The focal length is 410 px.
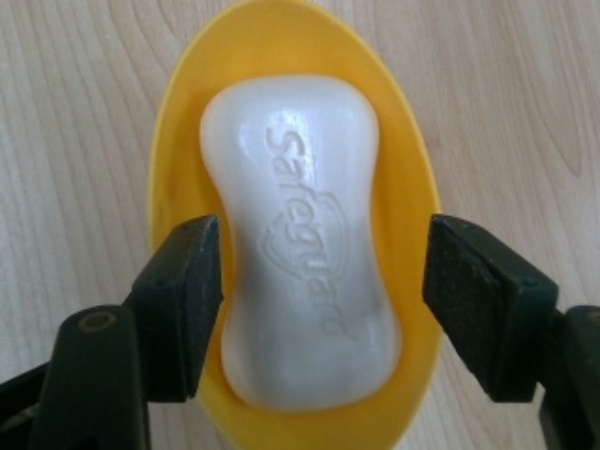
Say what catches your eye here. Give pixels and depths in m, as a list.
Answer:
- soap [302,244]: 0.109 m

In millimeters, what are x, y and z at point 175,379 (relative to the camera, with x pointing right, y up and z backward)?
(-22, -27, -71)

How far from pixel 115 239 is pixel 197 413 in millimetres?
73

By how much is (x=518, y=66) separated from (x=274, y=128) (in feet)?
0.437

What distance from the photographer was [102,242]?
15.2 centimetres

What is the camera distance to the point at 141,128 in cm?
15.7

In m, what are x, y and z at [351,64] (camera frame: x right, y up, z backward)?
(0.019, 0.059, -0.151)

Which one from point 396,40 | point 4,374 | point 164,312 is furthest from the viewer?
point 396,40

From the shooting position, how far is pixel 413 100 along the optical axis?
0.567ft

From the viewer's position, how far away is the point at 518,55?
0.595 ft

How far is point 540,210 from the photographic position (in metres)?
0.177

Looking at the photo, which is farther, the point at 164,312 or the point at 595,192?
the point at 595,192

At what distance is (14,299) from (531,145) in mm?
217

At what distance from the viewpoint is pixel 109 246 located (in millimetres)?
153

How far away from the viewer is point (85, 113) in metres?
0.155

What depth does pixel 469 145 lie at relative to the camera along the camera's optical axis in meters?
0.175

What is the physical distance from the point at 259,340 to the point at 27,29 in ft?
0.494

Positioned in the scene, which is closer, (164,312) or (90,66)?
(164,312)
